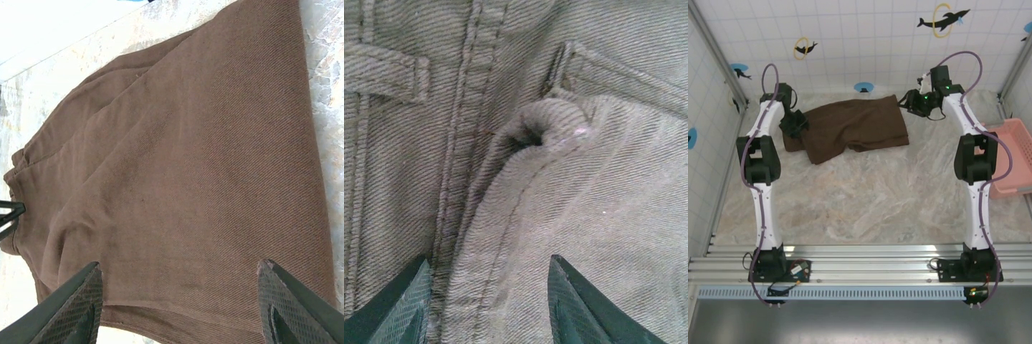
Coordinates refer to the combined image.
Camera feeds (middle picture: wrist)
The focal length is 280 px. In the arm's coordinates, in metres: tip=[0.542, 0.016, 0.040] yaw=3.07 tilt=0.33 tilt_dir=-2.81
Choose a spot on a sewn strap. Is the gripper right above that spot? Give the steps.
Sewn strap: pixel (349, 72)
Spot straight below the gripper: (487, 267)
Gap right in the picture: about -0.036 m
Gap up in the picture: about 0.065 m
Picture right, in the arm's axes = (cos(yaw), sin(yaw)) = (cos(3.07), sin(3.07)) = (-0.997, 0.072)
Picture up, in the arm's axes = (-sin(yaw), cos(yaw)) = (-0.072, -0.997)
Move = gap right * picture right + gap up * picture up = -0.036 * (-0.997, 0.072) + 0.065 * (-0.072, -0.997) = (0.031, -0.067) m
New position = tip + move = (0.542, 0.016) + (0.031, -0.067) = (0.573, -0.051) m
Length of the move = sqrt(0.031^2 + (-0.067)^2) = 0.074 m
Lined up (within 0.02 m)? 0.074 >= 0.02, so no
